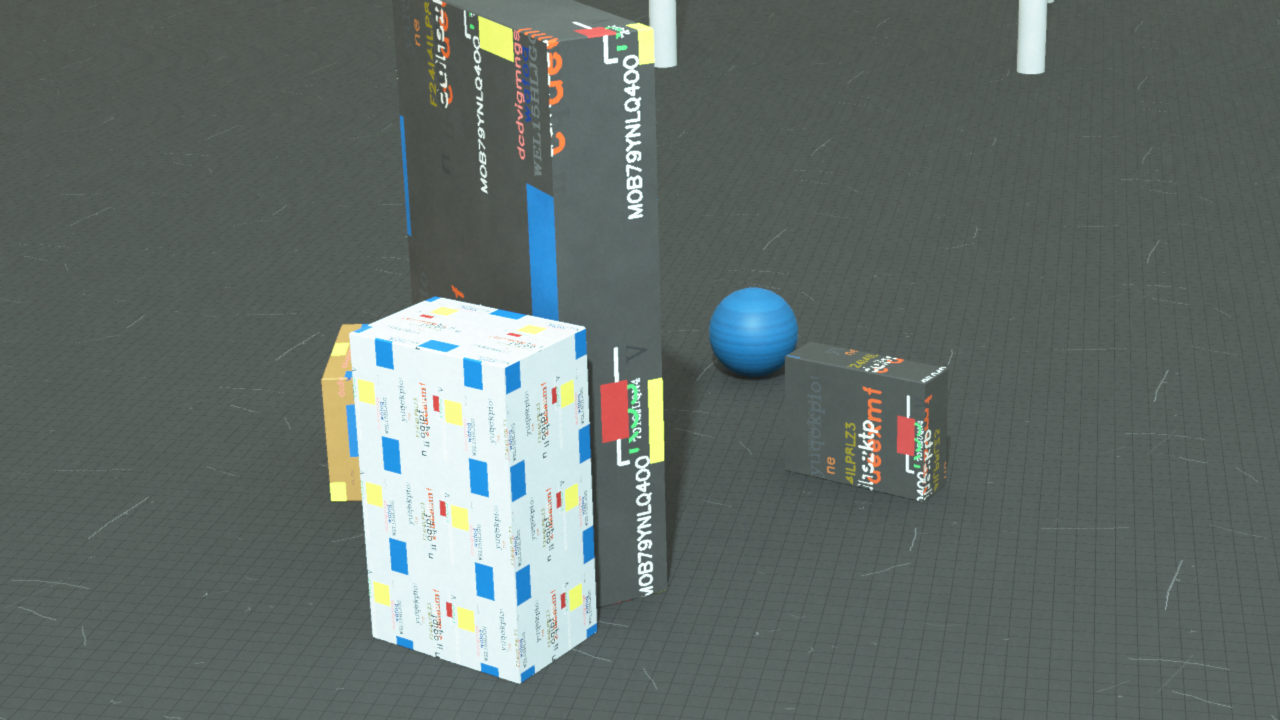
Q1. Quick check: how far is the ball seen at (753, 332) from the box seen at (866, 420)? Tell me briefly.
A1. Estimated: 17.0 cm.

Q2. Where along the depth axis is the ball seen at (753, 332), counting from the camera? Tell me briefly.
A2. About 133.3 cm from the camera.

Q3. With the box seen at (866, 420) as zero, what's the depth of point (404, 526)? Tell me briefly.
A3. -17.4 cm.

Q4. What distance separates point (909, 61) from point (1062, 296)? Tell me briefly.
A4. Estimated: 78.1 cm.

